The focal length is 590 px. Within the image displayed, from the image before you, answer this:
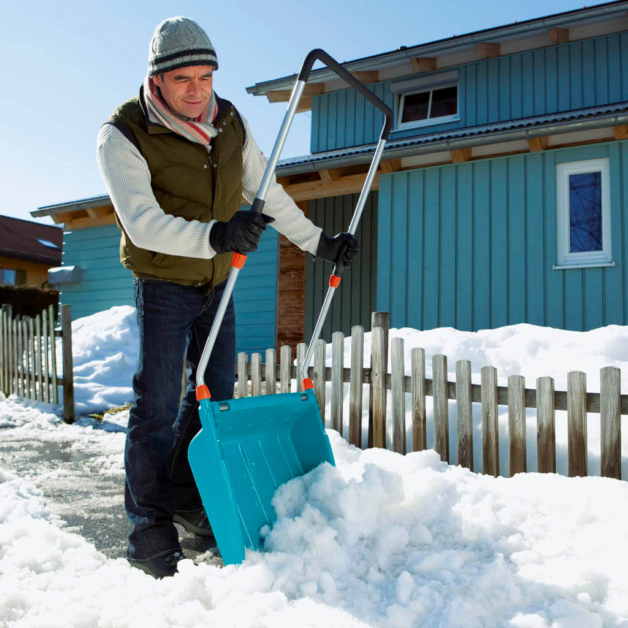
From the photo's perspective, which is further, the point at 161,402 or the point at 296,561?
the point at 161,402

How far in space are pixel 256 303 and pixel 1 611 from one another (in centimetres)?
762

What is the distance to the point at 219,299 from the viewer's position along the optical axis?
8.28 ft

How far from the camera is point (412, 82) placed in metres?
9.30

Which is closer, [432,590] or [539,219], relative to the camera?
[432,590]

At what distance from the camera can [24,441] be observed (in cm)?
485

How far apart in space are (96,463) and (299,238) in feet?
8.00

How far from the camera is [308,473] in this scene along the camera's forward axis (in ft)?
7.38

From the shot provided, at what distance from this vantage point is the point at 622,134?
20.2ft

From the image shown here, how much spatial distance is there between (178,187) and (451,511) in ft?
5.14

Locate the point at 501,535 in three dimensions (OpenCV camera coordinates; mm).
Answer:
(659, 777, 2076)

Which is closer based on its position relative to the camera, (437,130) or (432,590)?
(432,590)

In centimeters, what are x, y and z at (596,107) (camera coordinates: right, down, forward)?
(353, -258, 739)

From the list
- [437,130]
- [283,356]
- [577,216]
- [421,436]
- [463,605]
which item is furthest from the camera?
[437,130]

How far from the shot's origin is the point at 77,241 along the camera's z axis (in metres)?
11.5

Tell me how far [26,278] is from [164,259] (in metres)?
25.6

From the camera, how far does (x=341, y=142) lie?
391 inches

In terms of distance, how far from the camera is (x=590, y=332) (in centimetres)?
471

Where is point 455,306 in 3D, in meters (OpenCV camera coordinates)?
(1.72, -0.09, 7.14)

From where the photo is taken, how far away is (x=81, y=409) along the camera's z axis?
262 inches

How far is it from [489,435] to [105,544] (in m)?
2.13

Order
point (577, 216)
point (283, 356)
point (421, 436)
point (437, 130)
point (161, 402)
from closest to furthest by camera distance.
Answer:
1. point (161, 402)
2. point (421, 436)
3. point (283, 356)
4. point (577, 216)
5. point (437, 130)

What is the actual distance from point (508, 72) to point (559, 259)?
3507mm
